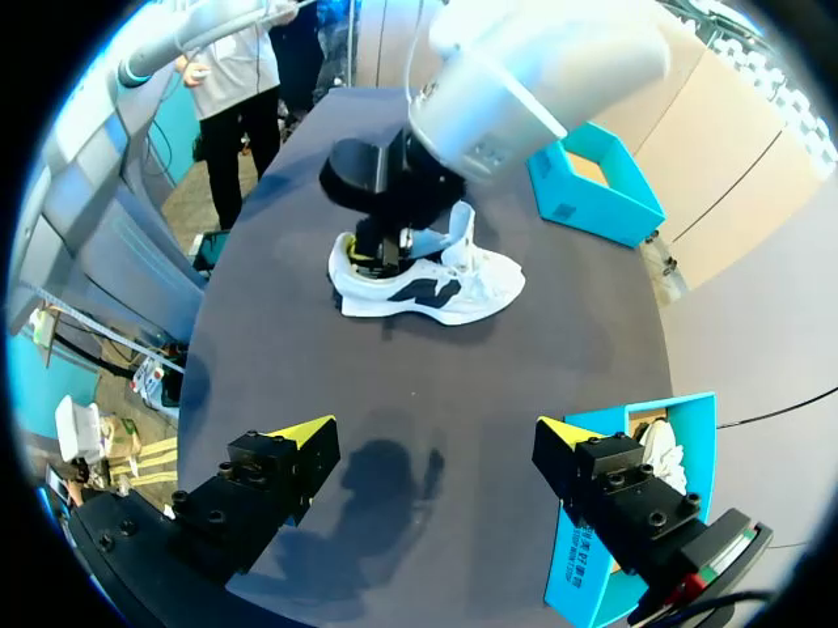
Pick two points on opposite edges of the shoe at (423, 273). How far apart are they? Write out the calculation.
True size ≈ 24.7 cm
Edge pixels: (338, 296), (498, 253)
Size in pixels = sqrt((498 - 338)^2 + (296 - 253)^2) = 166 px
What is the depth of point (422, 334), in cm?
41.0
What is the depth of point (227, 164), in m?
0.81
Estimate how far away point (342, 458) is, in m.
0.33
